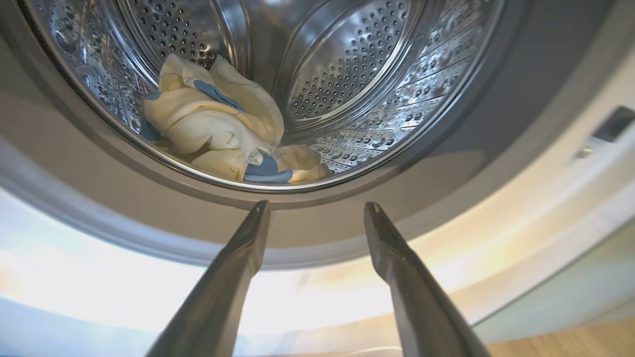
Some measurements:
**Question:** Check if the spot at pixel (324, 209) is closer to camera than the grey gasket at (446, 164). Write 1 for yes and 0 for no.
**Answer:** 0

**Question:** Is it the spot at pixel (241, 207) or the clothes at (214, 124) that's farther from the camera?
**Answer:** the clothes at (214, 124)

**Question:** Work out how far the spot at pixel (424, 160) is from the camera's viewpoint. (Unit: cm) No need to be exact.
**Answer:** ~23 cm

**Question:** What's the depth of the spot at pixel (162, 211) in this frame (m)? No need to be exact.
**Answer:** ~0.18 m

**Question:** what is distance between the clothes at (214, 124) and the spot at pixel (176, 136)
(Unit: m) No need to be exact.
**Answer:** ~0.05 m

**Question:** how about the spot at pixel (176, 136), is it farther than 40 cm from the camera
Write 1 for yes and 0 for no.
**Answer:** 0

